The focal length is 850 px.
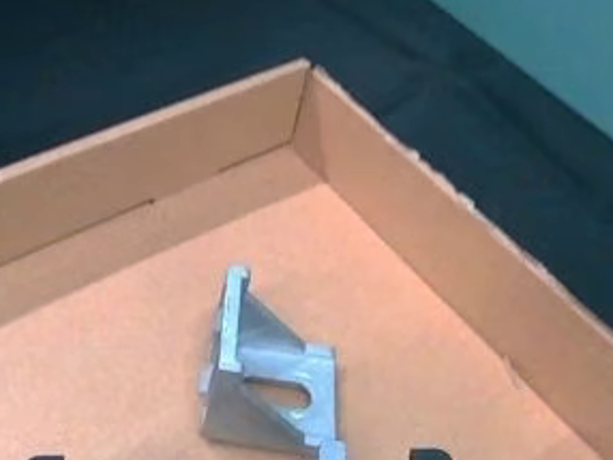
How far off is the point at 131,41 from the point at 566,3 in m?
0.44

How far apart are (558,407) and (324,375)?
0.08 meters

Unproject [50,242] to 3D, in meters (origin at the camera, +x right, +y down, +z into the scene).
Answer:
(-0.087, 0.005, 0.280)

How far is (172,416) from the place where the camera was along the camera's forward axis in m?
0.25

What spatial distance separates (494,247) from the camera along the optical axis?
0.28m

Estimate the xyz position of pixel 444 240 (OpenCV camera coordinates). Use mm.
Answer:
(45, 3, 295)

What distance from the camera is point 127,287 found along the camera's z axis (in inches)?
10.92

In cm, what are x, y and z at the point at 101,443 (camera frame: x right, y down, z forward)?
(-5.9, 6.2, 24.0)

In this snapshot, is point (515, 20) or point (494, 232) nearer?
point (494, 232)

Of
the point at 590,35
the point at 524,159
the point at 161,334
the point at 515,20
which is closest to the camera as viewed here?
the point at 161,334

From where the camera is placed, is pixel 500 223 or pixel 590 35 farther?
pixel 590 35

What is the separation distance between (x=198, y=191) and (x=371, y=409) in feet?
0.33

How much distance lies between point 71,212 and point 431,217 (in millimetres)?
122

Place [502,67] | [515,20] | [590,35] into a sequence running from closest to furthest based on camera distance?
[502,67] → [590,35] → [515,20]

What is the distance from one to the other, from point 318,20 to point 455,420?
0.20 metres

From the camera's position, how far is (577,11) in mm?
689

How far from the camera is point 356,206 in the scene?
32.2 centimetres

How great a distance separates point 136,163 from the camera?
0.28m

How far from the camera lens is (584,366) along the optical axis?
272 mm

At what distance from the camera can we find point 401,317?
0.972 ft

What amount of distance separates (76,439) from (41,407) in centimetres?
1.4

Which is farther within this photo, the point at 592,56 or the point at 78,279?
the point at 592,56

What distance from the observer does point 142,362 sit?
0.854 ft
